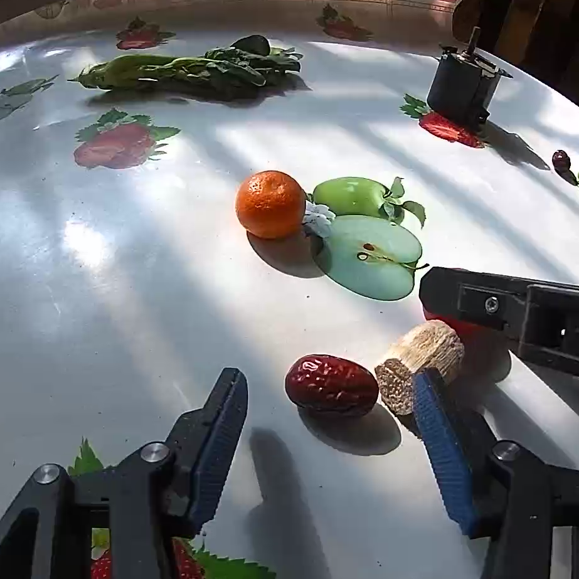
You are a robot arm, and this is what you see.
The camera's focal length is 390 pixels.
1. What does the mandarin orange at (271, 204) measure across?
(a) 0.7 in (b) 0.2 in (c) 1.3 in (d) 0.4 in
(c) 1.3 in
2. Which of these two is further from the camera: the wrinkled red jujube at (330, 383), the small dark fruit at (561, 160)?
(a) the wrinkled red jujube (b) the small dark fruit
(b) the small dark fruit
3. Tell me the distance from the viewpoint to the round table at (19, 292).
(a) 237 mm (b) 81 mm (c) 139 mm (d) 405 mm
(c) 139 mm
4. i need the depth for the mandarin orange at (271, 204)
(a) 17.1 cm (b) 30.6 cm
(a) 17.1 cm
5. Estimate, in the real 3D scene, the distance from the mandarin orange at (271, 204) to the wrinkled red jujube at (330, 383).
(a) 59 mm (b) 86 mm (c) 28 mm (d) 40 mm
(b) 86 mm
